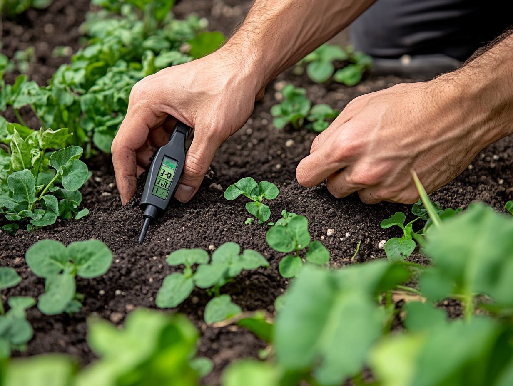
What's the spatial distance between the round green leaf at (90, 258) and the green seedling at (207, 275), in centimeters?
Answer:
Approx. 7.2 cm
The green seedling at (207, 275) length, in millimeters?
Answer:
Approx. 71 mm
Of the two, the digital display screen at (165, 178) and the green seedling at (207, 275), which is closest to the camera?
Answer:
The green seedling
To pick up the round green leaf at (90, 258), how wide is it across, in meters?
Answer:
Approx. 0.028 m
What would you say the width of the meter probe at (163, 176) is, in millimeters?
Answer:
Approx. 25 mm
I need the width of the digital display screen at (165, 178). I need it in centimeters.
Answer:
Approx. 1.2 cm
